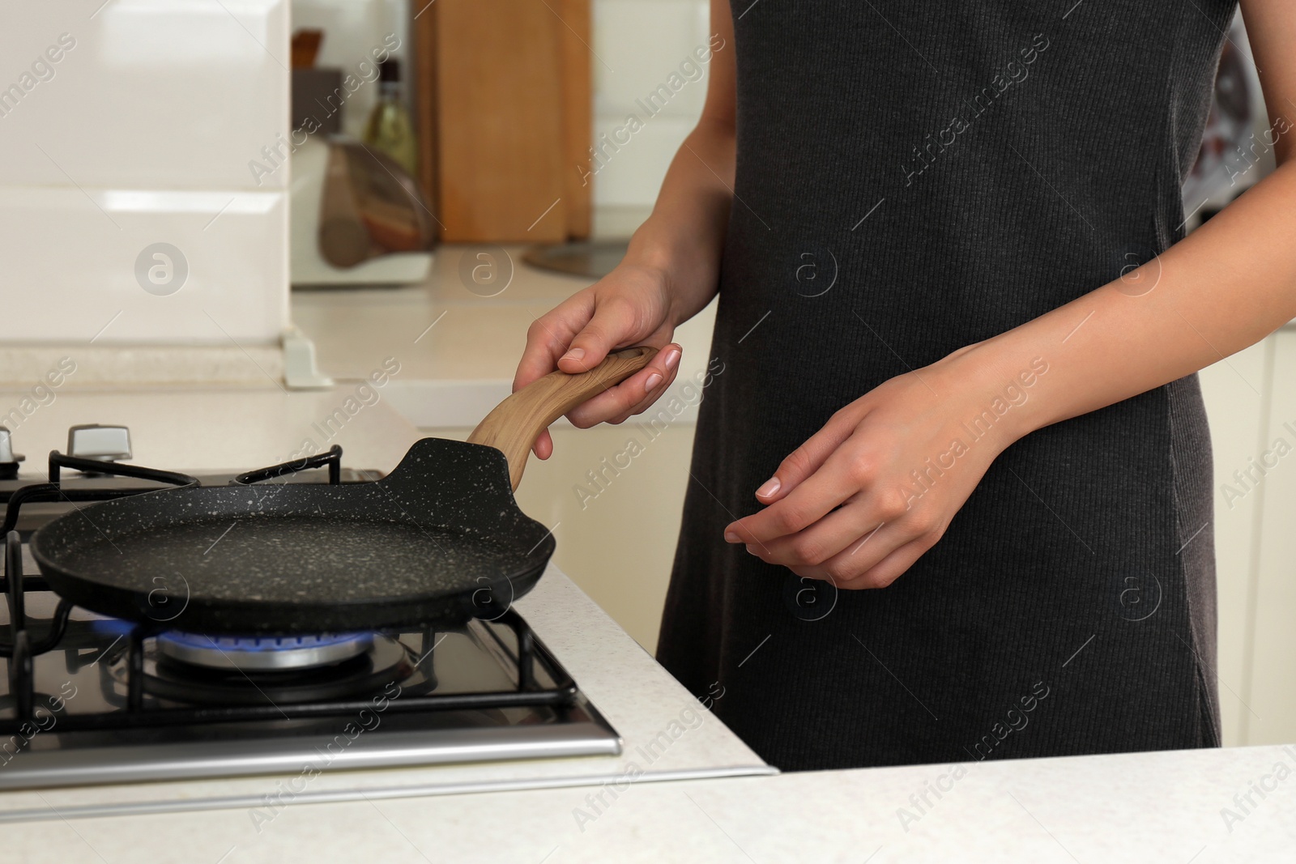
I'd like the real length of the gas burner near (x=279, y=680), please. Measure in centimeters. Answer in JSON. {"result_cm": 15.6}
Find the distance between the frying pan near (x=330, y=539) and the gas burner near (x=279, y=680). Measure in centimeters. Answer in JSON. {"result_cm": 10.8}
